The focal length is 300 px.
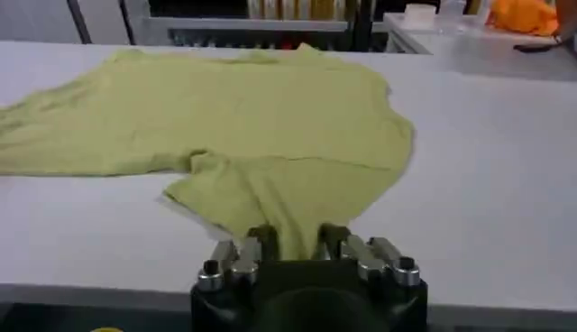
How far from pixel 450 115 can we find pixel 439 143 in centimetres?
9.4

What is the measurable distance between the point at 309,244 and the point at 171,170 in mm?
170

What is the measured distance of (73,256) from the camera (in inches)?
8.50

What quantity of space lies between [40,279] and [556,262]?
0.373 m

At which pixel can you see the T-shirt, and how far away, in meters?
(253, 117), 0.398 meters

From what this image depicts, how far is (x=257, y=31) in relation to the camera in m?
1.474

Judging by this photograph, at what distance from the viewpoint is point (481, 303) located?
7.73 inches

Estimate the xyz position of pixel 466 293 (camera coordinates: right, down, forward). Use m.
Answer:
(0.119, 0.083, 0.202)

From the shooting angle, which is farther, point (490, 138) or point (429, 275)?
point (490, 138)

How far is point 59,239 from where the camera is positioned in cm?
22.8

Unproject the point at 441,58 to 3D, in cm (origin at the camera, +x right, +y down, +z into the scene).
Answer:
(32.7, -24.8, 64.9)

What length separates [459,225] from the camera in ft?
0.830

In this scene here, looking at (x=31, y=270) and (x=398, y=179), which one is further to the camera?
(x=398, y=179)

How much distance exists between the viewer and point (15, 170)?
29.2 centimetres

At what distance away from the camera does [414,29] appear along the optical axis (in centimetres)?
89.9

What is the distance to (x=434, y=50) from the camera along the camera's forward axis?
697 millimetres

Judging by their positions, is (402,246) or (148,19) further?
(148,19)

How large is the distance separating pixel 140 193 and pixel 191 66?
354 mm
